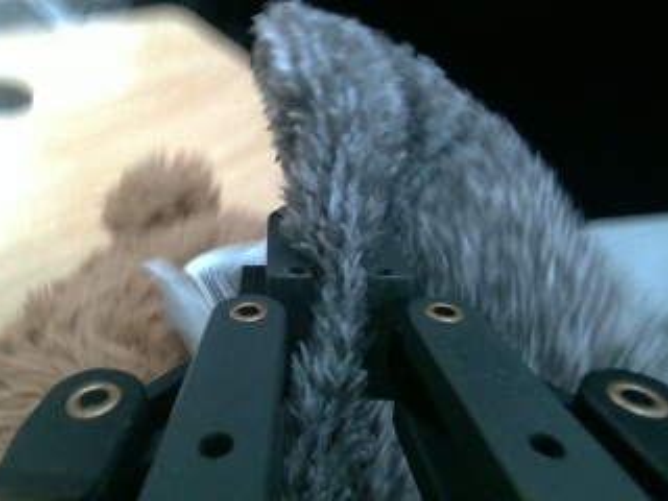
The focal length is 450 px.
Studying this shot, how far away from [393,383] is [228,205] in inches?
9.79

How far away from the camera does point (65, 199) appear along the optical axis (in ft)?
0.89

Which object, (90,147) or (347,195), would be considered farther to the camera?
(90,147)

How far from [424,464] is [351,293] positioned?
33 millimetres

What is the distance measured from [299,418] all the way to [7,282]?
0.22m

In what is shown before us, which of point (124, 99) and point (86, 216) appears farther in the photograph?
point (124, 99)

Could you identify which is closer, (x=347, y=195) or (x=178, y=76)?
(x=347, y=195)

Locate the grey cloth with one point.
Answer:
(435, 178)

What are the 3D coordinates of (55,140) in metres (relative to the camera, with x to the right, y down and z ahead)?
(-0.195, -0.077, 0.299)

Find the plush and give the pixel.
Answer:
(59, 345)

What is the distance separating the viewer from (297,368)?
3.41 inches

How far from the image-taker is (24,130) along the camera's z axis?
296 millimetres

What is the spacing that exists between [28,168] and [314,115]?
261 mm

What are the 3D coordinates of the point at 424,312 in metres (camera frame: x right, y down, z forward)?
(0.016, 0.011, 0.081)

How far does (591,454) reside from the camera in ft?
0.17

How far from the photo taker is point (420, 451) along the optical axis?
0.07m

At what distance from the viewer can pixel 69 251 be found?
25.0cm

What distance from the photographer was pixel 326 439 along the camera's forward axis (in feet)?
0.27

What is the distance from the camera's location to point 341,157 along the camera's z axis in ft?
0.33
